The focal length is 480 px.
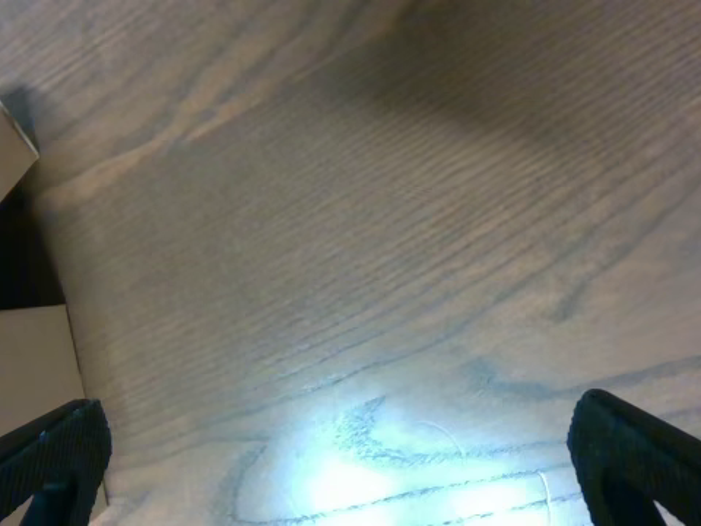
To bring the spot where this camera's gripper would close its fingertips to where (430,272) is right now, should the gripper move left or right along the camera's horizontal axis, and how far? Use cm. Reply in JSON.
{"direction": "right", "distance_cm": 4.6}

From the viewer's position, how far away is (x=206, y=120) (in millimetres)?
277

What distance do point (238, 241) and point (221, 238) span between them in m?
0.01

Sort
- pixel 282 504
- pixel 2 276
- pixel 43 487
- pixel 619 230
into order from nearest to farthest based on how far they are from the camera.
pixel 43 487
pixel 619 230
pixel 282 504
pixel 2 276

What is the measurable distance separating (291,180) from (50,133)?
0.17m

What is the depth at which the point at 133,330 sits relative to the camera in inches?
11.37

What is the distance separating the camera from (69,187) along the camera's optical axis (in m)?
0.29

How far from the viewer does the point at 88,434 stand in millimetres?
87

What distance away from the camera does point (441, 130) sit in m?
0.25

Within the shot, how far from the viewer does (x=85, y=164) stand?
29.2 cm

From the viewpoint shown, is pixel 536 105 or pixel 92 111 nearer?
pixel 536 105

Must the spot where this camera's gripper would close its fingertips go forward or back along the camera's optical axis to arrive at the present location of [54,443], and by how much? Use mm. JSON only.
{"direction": "back", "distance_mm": 18}

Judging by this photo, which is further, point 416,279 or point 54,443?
point 416,279

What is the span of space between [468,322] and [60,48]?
0.30 meters

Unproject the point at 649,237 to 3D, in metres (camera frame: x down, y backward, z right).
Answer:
(-0.013, -0.237, 0.147)

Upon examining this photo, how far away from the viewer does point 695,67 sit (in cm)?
23.1

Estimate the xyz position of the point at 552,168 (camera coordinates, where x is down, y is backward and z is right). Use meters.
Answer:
(-0.048, -0.244, 0.103)

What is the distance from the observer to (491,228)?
0.25m

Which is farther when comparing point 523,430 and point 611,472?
point 523,430

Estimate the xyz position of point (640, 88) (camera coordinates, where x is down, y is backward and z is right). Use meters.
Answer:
(-0.086, -0.236, 0.143)

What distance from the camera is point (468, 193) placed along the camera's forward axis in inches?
9.91

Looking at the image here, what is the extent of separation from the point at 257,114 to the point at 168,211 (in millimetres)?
79

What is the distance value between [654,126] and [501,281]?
0.10 m

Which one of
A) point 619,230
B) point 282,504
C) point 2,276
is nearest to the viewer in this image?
point 619,230

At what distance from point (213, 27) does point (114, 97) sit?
3.00 inches

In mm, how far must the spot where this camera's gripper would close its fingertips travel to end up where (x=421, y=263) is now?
171

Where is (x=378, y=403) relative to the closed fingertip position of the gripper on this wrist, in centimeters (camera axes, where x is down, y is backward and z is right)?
(4.4, -16.8, 1.9)
